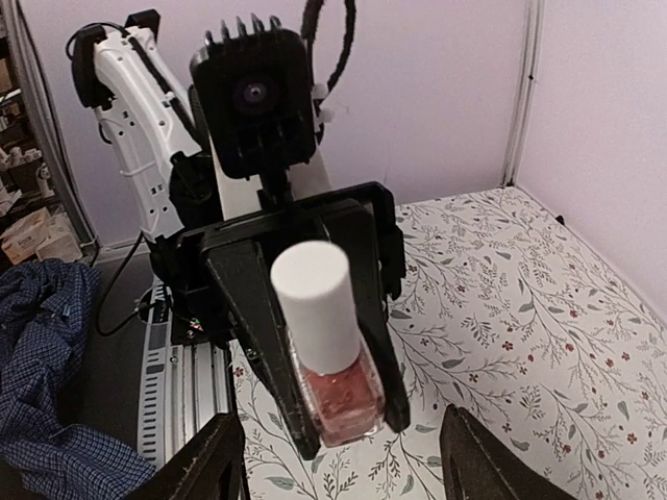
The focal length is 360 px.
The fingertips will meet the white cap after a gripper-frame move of 6 millimeters to the left, 53 millimeters up and 4 millimeters back.
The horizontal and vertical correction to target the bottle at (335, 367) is 1 millimeter to the left and 27 millimeters up.
